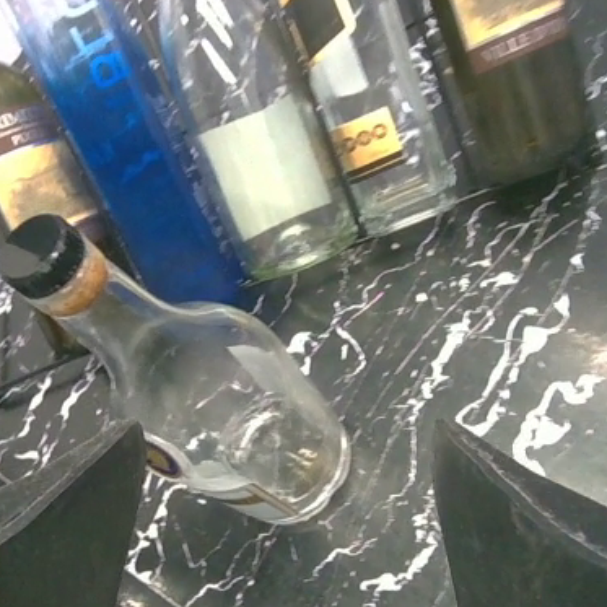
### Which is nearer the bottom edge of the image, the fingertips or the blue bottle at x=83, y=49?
The fingertips.

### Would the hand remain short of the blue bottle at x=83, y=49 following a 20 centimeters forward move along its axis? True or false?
True.

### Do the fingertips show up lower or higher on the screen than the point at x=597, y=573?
Higher.

